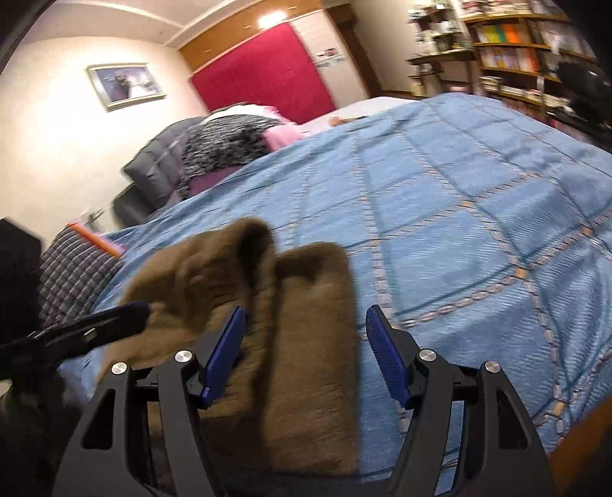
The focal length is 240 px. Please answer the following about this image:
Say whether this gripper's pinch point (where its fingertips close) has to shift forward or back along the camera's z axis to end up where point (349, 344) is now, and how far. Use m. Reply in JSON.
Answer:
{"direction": "forward", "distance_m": 0.038}

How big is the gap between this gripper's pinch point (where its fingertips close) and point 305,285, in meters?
0.087

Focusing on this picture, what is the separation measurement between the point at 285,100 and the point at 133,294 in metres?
3.555

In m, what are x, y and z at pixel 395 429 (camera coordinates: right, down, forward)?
(0.062, 0.120, 0.115)

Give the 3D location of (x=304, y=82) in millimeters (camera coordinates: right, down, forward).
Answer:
(4, -2450, 2794)

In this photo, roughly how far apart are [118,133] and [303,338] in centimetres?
216.6

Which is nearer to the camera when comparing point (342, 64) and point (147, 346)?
point (147, 346)

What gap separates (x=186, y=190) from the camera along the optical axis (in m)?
1.319

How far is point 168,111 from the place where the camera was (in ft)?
6.793

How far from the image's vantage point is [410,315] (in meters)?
0.173

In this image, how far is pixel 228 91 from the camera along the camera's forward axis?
287.4 cm

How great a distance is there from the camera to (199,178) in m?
1.147

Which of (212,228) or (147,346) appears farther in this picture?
(212,228)

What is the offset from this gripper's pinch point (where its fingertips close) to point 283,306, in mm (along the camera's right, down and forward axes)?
(-20, 14, 78)

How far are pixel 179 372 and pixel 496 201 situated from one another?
32.3cm

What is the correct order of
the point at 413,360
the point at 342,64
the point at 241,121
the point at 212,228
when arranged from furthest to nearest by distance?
1. the point at 342,64
2. the point at 241,121
3. the point at 212,228
4. the point at 413,360

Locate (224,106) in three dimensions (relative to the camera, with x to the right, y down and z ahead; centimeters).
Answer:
(-124.1, -225.0, 302.5)

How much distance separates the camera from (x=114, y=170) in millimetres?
1244

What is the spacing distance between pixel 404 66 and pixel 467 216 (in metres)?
4.577

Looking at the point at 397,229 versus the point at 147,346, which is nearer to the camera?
the point at 147,346

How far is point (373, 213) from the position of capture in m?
0.324

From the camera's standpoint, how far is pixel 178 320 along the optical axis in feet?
0.657

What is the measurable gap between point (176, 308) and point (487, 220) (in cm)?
33.5

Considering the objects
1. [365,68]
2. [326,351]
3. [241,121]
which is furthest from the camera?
[365,68]

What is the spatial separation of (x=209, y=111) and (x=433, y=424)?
4.067 m

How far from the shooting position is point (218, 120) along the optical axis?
4.541 feet

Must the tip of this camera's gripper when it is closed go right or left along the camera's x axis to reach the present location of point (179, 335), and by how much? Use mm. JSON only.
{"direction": "left", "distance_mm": 118}
